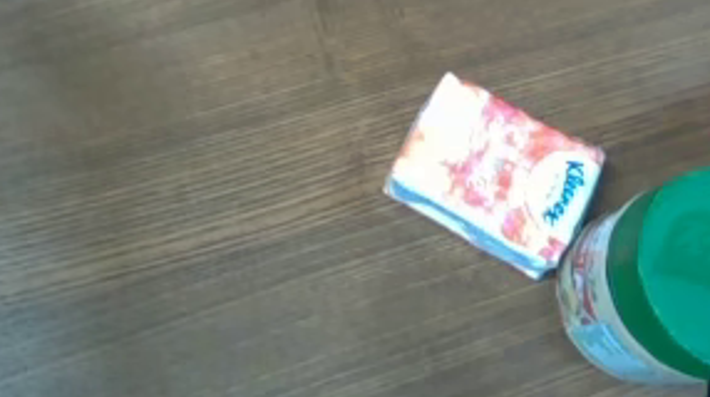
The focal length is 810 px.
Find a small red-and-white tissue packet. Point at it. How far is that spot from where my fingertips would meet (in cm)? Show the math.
Where the fingertips would meet: pixel (339, 384), depth ~ 9.5 cm
Small red-and-white tissue packet: pixel (490, 172), depth ~ 31.6 cm
Ahead = object depth - fingertip depth = 31.6 - 9.5 = 22.1 cm
Right of the fingertips ~ 5.7 cm
Down from the fingertips ~ -0.5 cm
Straight-line distance = sqrt(ahead**2 + right**2 + down**2) = sqrt(22.1**2 + 5.7**2 + (-0.5)**2) = 22.8 cm
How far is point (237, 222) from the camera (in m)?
0.329
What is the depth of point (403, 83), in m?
0.355
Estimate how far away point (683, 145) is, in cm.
35.3
